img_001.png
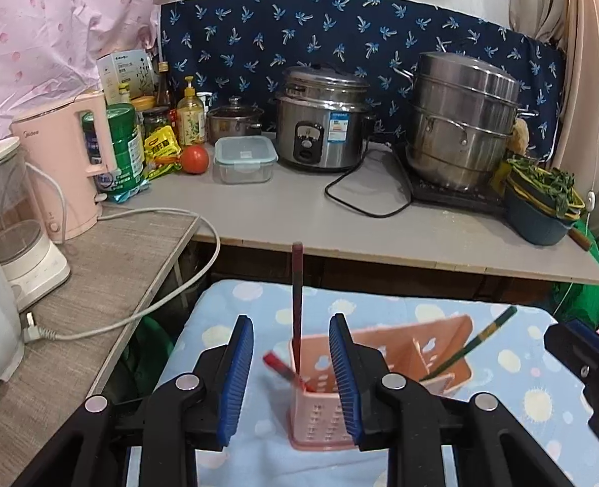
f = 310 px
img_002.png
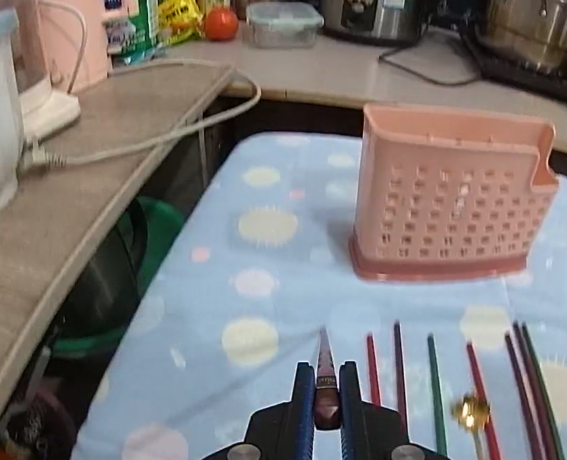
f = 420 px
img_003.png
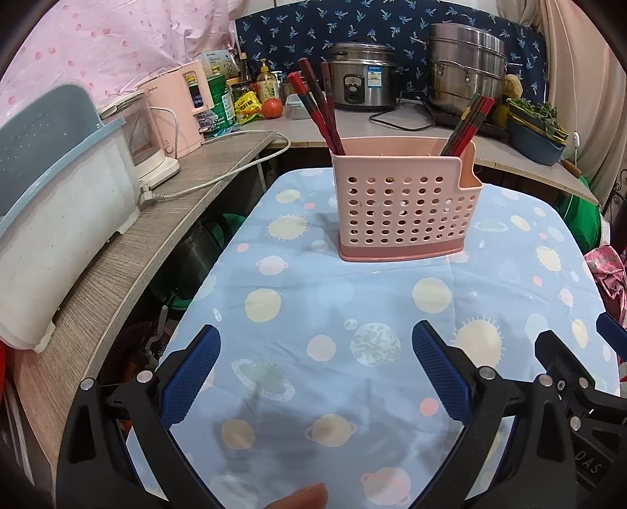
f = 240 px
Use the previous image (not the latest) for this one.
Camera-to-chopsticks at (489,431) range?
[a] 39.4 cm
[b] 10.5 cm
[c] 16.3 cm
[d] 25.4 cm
d
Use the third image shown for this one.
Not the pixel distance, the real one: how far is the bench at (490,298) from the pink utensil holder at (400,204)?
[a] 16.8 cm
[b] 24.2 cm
a
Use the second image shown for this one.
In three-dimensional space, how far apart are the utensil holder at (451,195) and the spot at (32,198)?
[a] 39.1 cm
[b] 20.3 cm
a
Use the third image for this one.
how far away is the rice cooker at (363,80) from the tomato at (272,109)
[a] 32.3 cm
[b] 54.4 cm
a
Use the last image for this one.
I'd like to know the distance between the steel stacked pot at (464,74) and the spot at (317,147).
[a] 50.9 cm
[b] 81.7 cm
a
